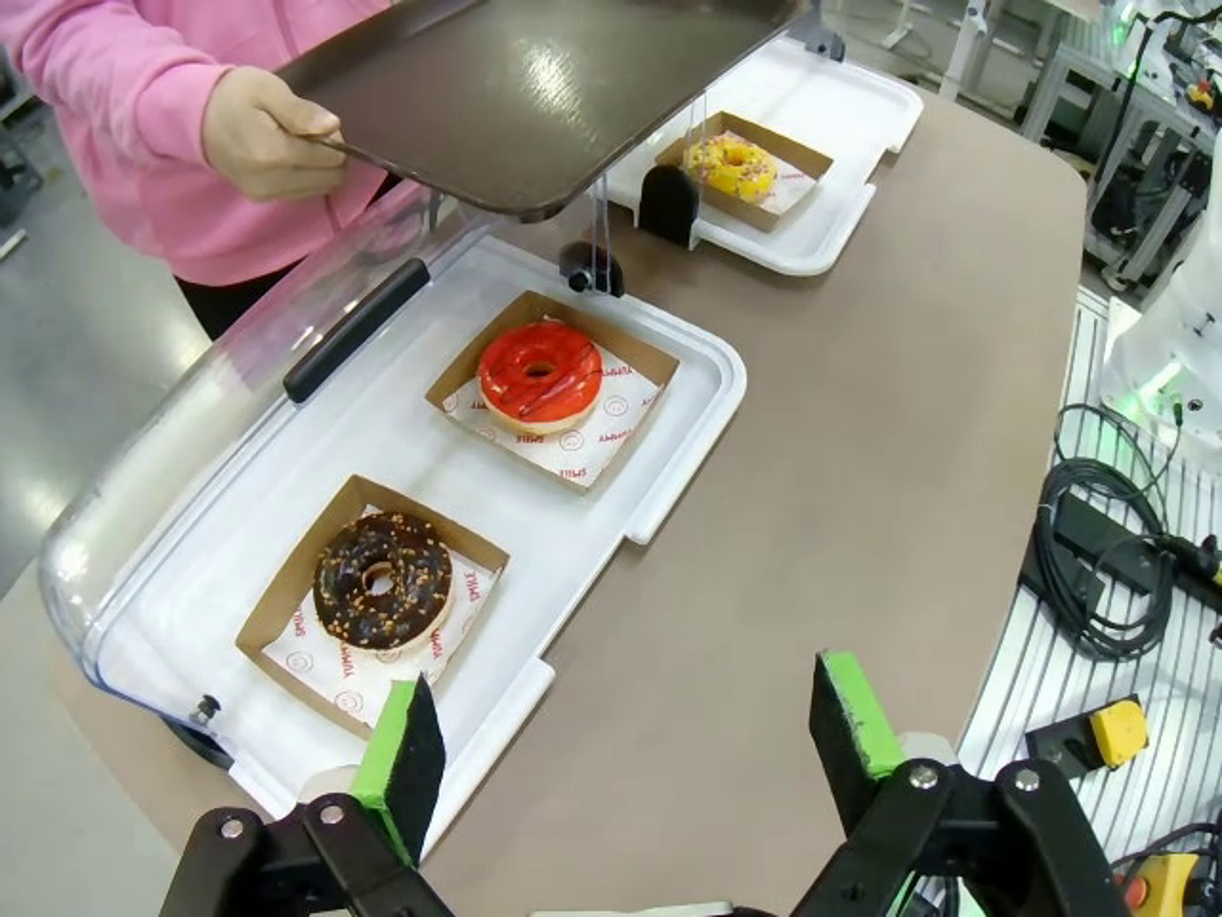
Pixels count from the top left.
Left or right: which way does the brown cardboard box near <294, 581> travel to reach the red-glazed donut near <541, 371> in this shot? Right
Is it left or right that the chocolate donut near <396, 549> needs to move in order to be horizontally centred in the image? Right
Is the red-glazed donut near <541, 371> narrow enough for the robot's fingers, which open to 5cm? No
To reach the red-glazed donut near <541, 371> in this image, which way should the brown cardboard box near <294, 581> go vertically? Up
Tell me whether the chocolate donut near <396, 549> needs to go down or up in the image to reach the red-glazed donut near <541, 371>. Up
